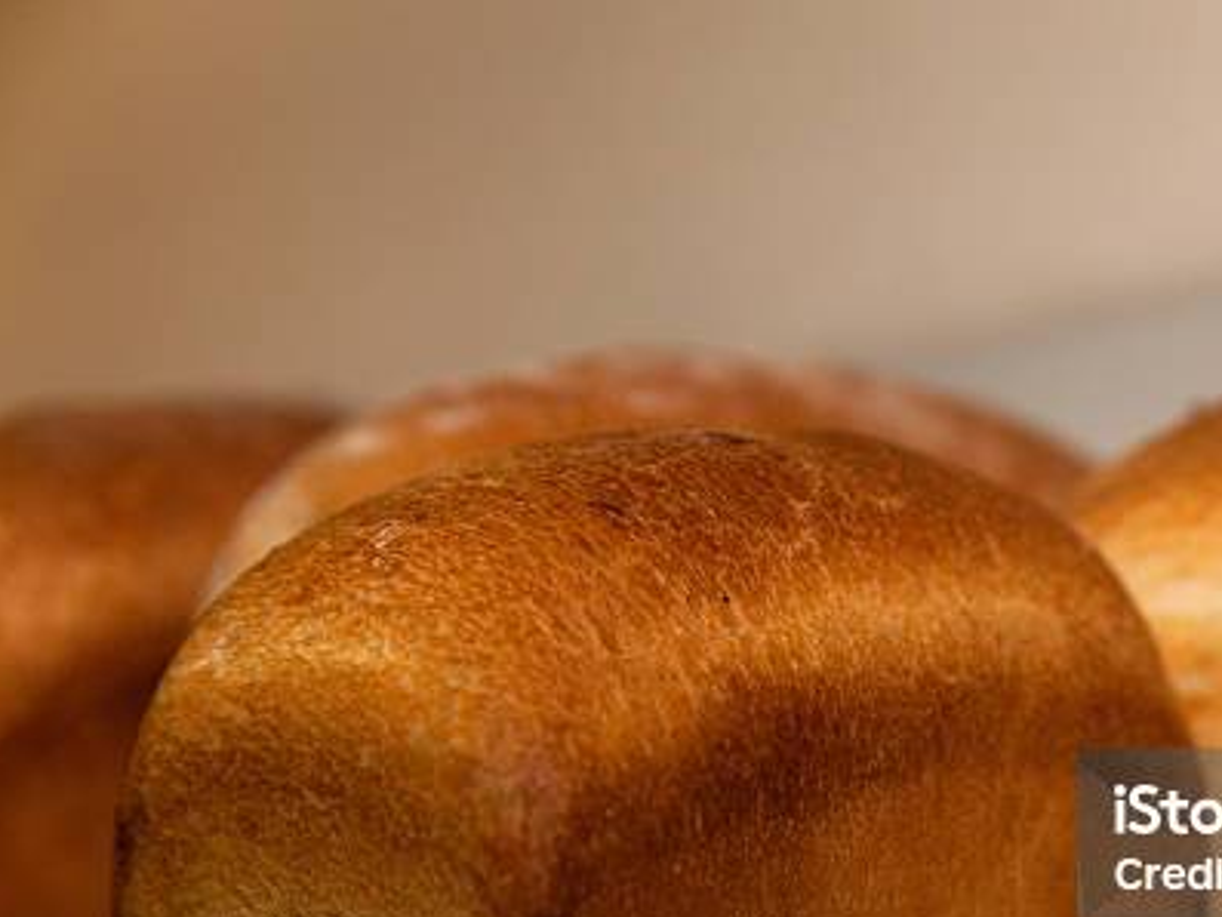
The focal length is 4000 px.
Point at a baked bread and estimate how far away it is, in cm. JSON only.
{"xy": [635, 804], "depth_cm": 79.7}
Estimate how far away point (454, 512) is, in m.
0.831
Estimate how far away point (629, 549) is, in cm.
82.2
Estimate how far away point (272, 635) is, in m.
0.828
